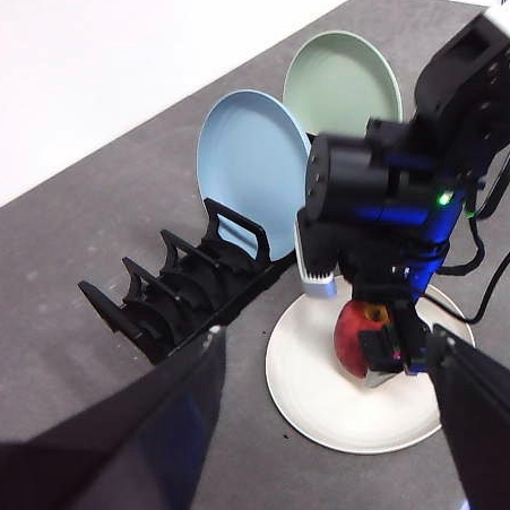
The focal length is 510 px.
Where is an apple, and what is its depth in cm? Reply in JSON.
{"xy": [352, 335], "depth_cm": 46.1}
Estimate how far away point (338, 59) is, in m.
0.666
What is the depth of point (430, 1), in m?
1.099
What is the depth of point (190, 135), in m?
0.872
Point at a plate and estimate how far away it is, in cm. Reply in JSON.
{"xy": [308, 385], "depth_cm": 50.3}
